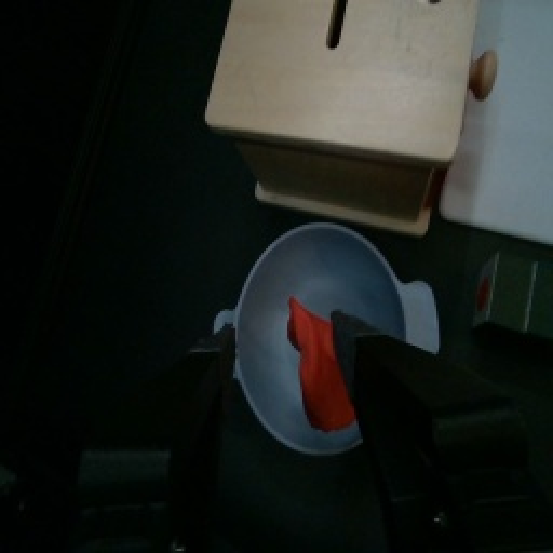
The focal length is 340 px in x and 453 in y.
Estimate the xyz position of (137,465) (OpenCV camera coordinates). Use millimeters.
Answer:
(-29, 29, 69)

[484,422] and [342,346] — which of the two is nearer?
[484,422]

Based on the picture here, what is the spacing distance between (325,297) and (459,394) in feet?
0.614

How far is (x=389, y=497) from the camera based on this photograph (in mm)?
100

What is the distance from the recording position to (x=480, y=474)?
0.234ft

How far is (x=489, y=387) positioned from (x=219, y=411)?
8.3cm

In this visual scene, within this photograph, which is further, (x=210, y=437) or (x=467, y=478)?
(x=210, y=437)

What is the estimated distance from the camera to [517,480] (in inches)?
2.76

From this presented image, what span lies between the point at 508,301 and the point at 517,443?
0.501ft

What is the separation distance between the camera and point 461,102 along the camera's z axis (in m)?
0.159

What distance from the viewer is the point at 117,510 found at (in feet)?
0.226

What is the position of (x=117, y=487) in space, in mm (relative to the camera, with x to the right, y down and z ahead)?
(-33, 32, 69)

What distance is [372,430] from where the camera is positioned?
0.113 m

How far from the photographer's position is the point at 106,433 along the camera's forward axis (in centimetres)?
7.4

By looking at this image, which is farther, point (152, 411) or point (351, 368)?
point (351, 368)

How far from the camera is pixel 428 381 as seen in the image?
8.5 centimetres
